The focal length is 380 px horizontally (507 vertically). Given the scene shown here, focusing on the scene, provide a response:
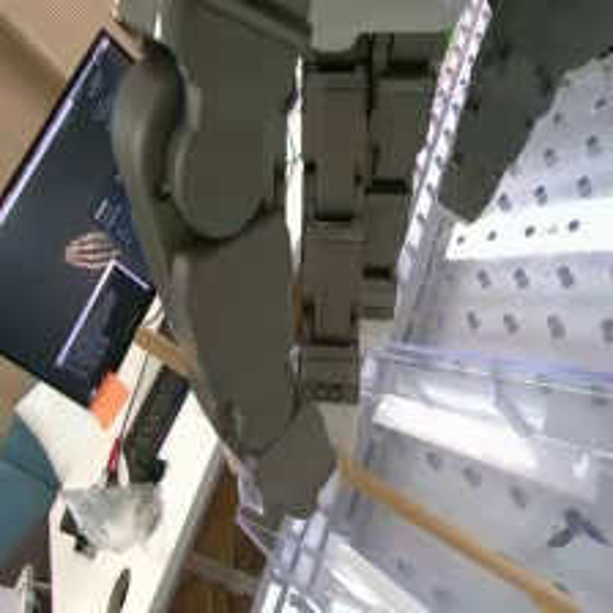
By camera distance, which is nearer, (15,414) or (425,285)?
(425,285)

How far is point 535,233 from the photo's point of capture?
232mm

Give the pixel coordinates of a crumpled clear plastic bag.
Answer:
(116, 515)

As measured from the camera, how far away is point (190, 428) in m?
0.633

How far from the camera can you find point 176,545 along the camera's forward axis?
0.510 metres

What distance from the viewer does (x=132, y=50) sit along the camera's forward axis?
7.189ft

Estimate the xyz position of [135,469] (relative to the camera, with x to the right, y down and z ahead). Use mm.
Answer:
(-328, 232, 699)

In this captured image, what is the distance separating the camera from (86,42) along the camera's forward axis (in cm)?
206.0

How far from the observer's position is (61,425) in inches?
70.44

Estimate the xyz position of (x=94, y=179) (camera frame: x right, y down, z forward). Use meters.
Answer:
(-0.465, -0.204, 0.801)

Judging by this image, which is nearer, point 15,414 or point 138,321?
point 138,321

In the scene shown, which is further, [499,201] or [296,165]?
[296,165]

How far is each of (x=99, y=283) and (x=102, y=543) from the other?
45.8cm

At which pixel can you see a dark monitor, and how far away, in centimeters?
(83, 206), 79.4 centimeters

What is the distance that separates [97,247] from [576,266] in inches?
33.84

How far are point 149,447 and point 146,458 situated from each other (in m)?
0.016

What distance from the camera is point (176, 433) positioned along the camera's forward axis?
0.662 meters

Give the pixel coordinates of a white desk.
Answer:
[171,513]

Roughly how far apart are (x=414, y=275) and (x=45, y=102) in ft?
8.480

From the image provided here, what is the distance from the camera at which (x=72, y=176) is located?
0.784m

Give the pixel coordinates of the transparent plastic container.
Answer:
(483, 365)

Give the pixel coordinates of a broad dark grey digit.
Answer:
(244, 321)
